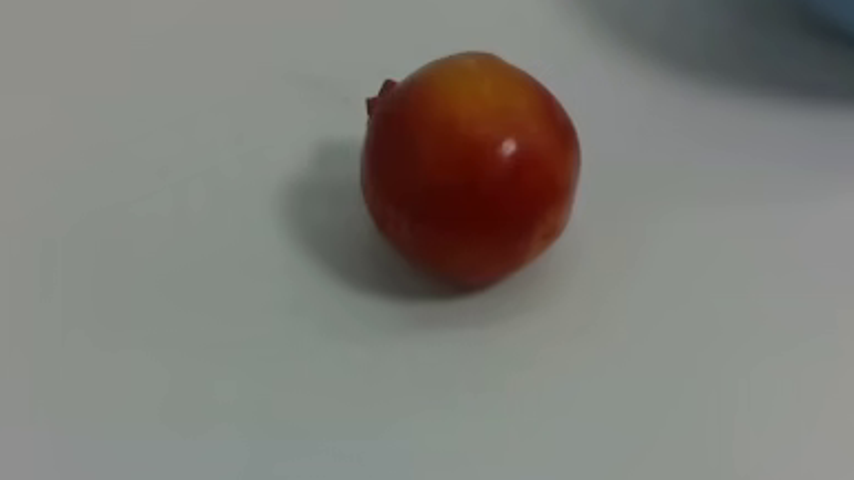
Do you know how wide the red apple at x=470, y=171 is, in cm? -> Somewhere near 7.1 cm.
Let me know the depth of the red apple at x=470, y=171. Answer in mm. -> About 425 mm from the camera.
